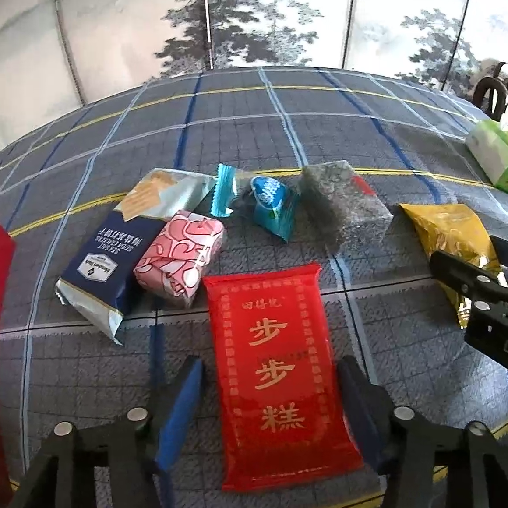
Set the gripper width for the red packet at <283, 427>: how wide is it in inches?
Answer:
~1.9 inches
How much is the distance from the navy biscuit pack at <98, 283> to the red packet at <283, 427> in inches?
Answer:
~4.7 inches
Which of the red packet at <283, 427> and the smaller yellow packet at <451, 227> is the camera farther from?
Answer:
the smaller yellow packet
